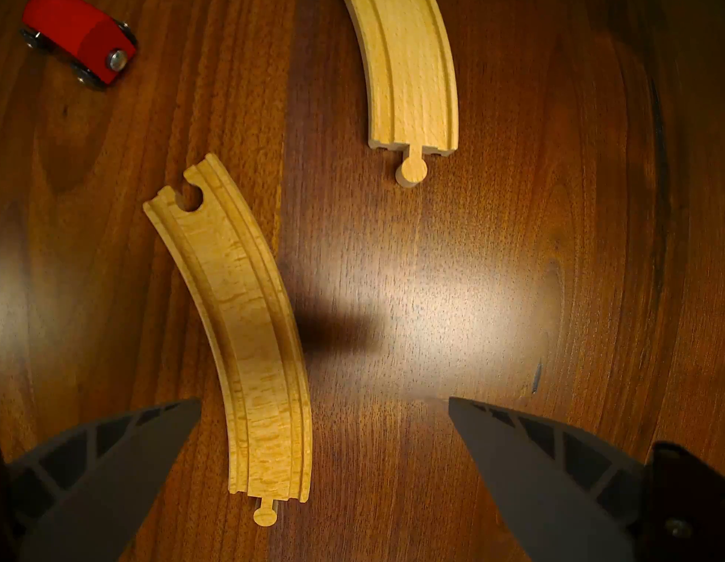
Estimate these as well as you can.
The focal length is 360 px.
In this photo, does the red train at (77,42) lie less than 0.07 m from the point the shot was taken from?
no

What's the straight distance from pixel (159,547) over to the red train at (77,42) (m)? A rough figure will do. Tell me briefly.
I get 0.25 m.

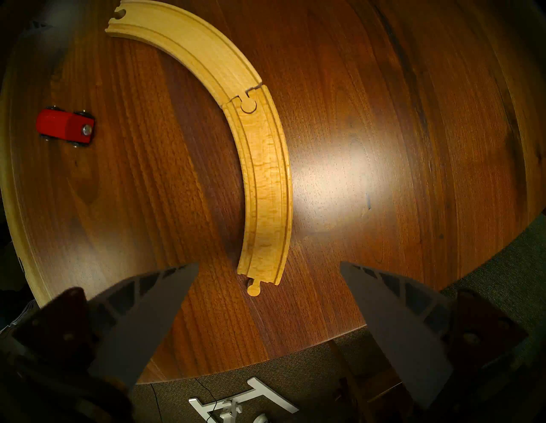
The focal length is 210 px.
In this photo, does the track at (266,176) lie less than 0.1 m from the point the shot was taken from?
no

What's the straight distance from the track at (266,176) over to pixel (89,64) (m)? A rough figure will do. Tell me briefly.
I get 0.20 m.

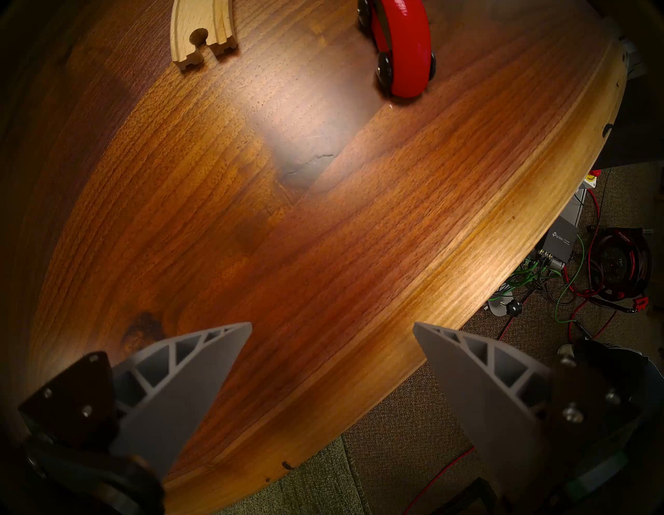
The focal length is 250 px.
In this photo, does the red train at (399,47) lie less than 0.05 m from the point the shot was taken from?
no

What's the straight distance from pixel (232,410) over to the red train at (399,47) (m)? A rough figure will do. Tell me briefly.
I get 0.24 m.

